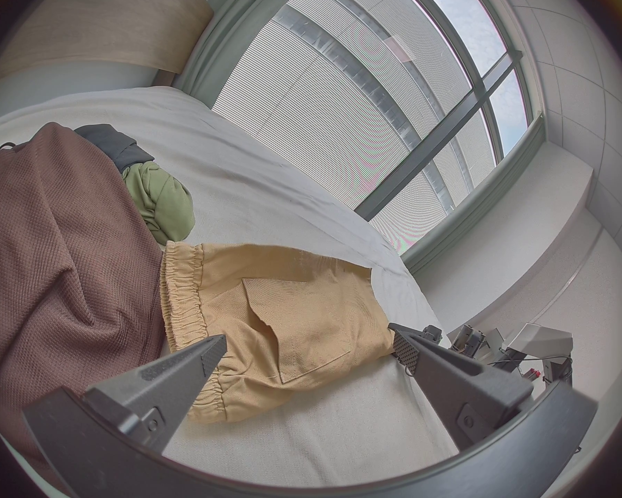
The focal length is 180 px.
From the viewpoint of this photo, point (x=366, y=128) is 42 inches away.
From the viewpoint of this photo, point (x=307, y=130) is 40 inches away.
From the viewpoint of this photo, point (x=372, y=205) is 56 inches away.
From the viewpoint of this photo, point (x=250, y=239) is 12 inches away.
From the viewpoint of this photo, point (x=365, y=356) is 9 inches away.
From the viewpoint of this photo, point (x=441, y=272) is 67 inches away.
